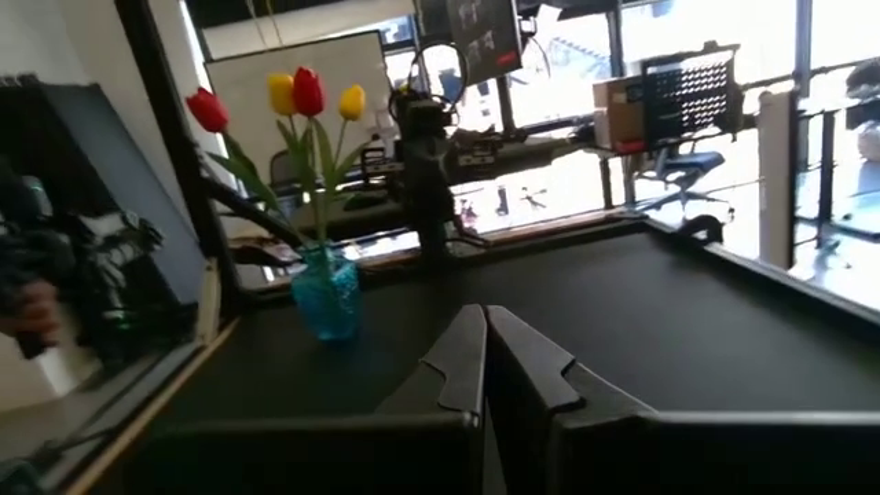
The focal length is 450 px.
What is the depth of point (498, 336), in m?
0.086
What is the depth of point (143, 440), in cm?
45.6
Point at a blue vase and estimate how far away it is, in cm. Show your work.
Location: (325, 289)
Endpoints: (325, 250), (325, 340)
Size in pixels = 340 - 250 = 90 px
Physical size ≈ 12.0 cm
Distance = focal length · physical size / size in pixels = 450 · 12.0 / 90 = 60.0 cm
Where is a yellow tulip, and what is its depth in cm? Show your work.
Location: (279, 81)
Endpoints: (279, 75), (283, 115)
Size in pixels = √((283 - 279)² + (115 - 75)²) = 40 px
Physical size ≈ 4.0 cm
Distance = focal length · physical size / size in pixels = 450 · 4.0 / 40 = 45.0 cm
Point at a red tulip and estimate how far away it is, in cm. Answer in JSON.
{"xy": [206, 107], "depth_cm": 48.2}
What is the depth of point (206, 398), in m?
0.517
